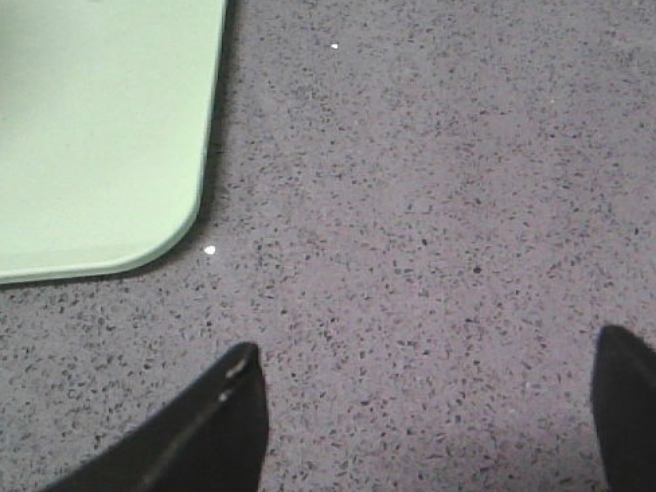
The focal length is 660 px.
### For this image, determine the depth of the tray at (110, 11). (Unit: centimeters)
39.5

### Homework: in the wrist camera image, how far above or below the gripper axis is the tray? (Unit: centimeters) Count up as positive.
3.9

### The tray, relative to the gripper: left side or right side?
left

